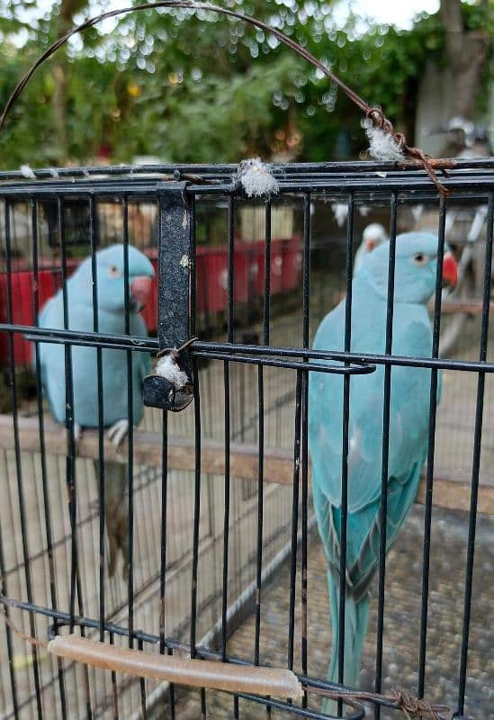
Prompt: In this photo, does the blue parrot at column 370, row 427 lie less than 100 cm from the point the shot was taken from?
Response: yes

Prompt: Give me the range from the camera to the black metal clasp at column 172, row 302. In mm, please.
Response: Looks like 495 mm.

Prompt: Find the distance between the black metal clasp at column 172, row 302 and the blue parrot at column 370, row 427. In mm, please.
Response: Just about 218 mm.

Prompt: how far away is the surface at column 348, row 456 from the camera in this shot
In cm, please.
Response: That's 64.1 cm.

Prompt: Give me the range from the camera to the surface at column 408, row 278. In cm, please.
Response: It's about 73.2 cm away.

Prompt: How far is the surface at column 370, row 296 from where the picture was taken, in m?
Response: 0.732 m, roughly.

